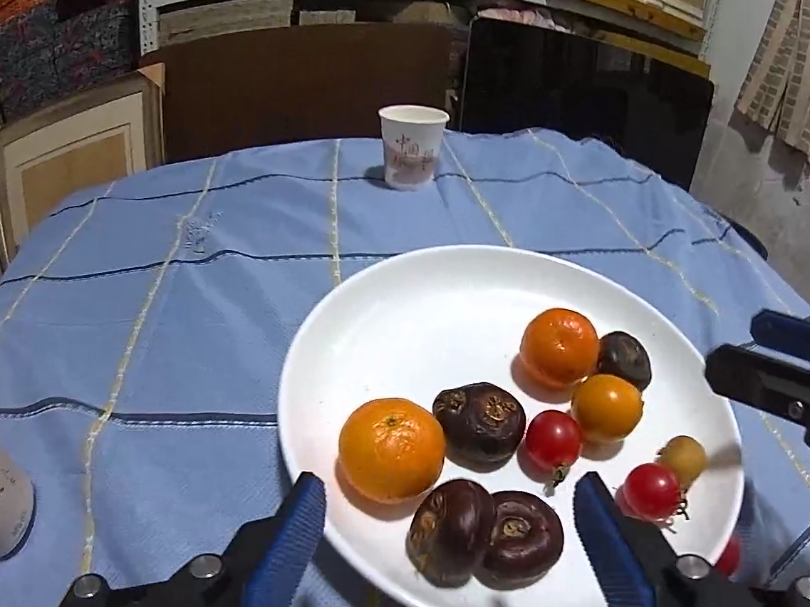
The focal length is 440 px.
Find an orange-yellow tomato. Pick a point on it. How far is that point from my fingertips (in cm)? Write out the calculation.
Where the fingertips would meet: at (447, 484), depth ≈ 13.1 cm
Orange-yellow tomato: at (606, 403), depth ≈ 21.3 cm
Forward = object depth − fingertip depth = 21.3 − 13.1 = 8.2 cm
Right of the fingertips ≈ 8.1 cm
Down from the fingertips ≈ -1.8 cm
Total distance = √(forward² + right² + down²) = √(8.2² + 8.1² + (-1.8)²) = 11.7 cm
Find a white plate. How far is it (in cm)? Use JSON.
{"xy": [432, 320], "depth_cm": 28.1}
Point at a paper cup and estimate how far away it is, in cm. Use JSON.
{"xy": [412, 130], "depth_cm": 38.8}
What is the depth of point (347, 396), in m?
0.227
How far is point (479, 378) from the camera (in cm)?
25.9
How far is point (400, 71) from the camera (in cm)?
103.3
